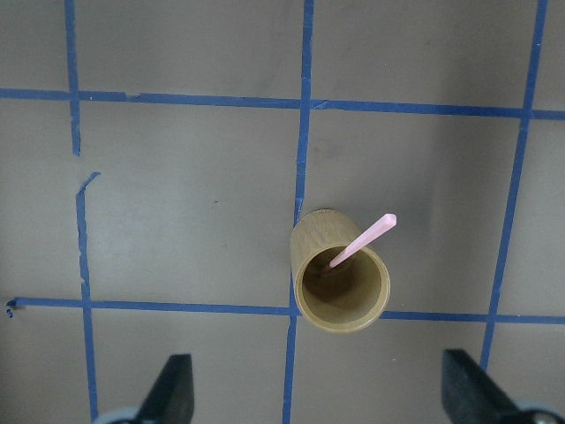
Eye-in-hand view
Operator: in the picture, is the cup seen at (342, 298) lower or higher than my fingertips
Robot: Higher
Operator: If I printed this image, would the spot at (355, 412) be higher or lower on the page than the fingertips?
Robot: Lower
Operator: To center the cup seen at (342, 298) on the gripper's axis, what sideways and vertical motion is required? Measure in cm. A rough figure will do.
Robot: Right 4 centimetres, then down 5 centimetres
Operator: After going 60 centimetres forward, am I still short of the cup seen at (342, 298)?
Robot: No
